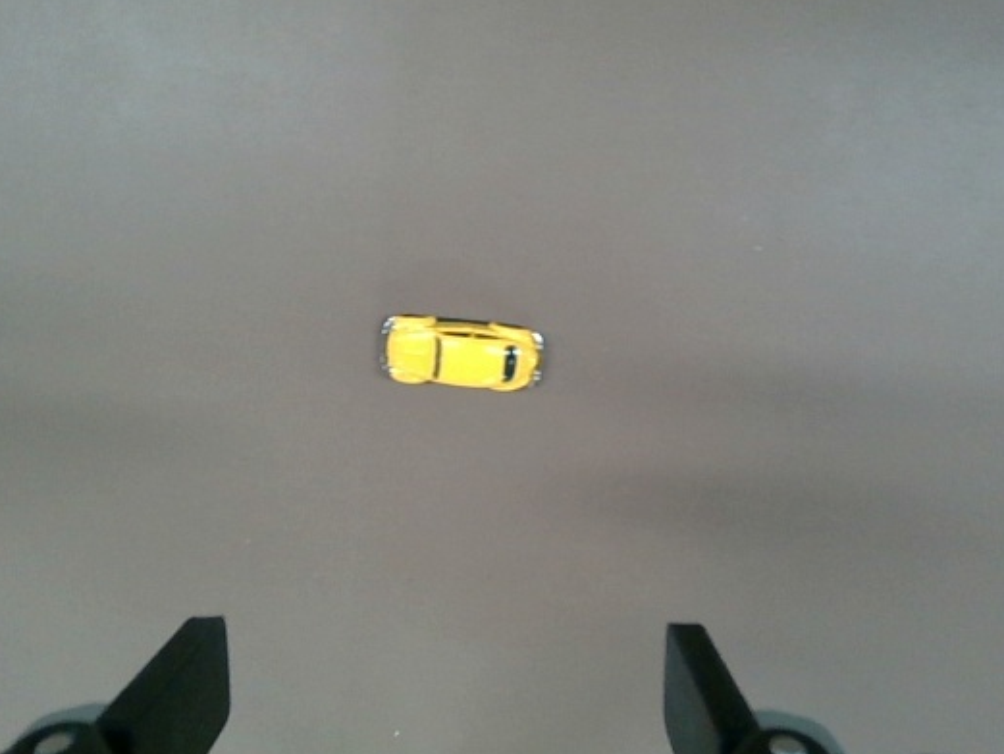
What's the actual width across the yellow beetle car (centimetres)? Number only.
4.5
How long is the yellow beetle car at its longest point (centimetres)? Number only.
11.3
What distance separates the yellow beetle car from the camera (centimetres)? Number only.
50.6
